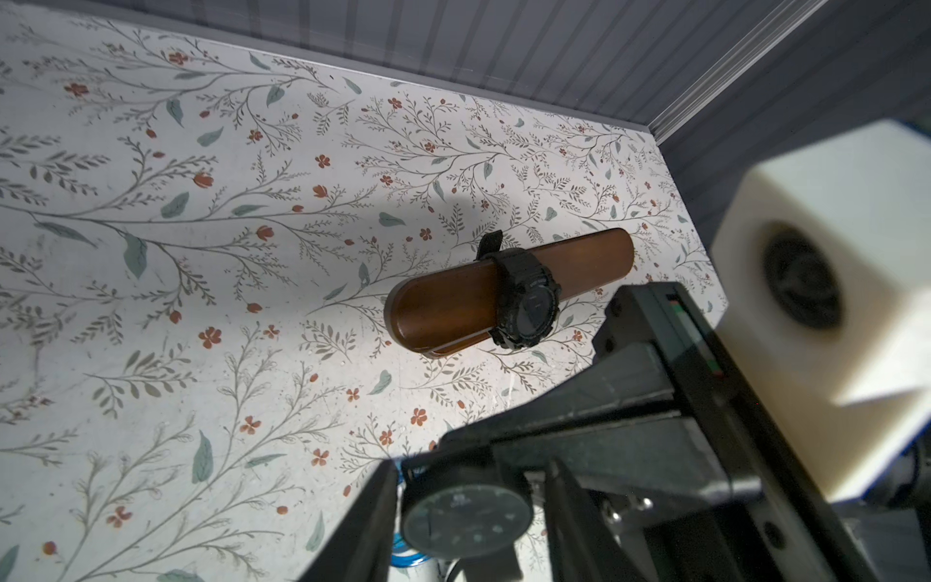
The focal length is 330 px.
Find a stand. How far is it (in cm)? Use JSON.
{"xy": [454, 308], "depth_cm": 20.8}
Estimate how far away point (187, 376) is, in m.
0.264
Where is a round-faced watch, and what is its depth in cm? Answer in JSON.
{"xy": [465, 519], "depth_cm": 9.0}
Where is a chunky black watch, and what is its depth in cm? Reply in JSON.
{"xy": [528, 308], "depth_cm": 22.1}
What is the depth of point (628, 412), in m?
0.100
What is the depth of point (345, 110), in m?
0.414
